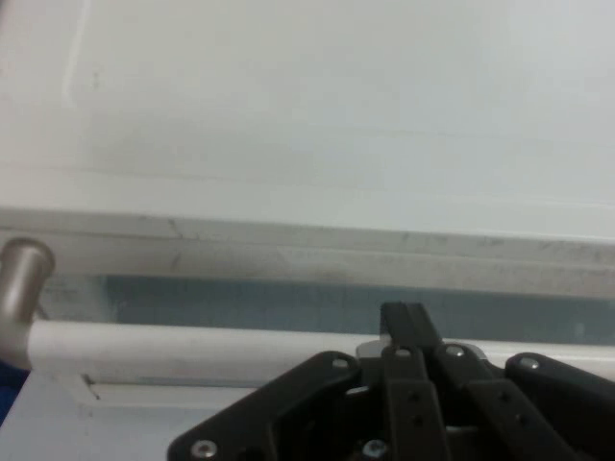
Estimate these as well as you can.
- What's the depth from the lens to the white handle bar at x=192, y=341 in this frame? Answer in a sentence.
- In camera coordinates, the white handle bar at x=192, y=341 has a depth of 22.6 centimetres.
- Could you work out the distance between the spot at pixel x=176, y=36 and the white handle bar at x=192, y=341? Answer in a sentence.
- The estimated distance from the white handle bar at x=192, y=341 to the spot at pixel x=176, y=36 is 14.9 centimetres.
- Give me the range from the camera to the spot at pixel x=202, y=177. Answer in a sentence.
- The distance from the camera to the spot at pixel x=202, y=177 is 24.4 centimetres.
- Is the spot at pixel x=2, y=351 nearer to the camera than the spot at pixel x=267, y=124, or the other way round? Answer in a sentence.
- Out of the spot at pixel x=267, y=124 and the spot at pixel x=2, y=351, closest to the camera is the spot at pixel x=2, y=351.
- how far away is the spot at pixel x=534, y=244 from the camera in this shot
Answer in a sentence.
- The distance between the lens and the spot at pixel x=534, y=244 is 25.1 centimetres.
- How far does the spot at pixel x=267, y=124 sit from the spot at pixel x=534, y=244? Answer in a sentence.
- The distance of the spot at pixel x=534, y=244 from the spot at pixel x=267, y=124 is about 12.8 centimetres.
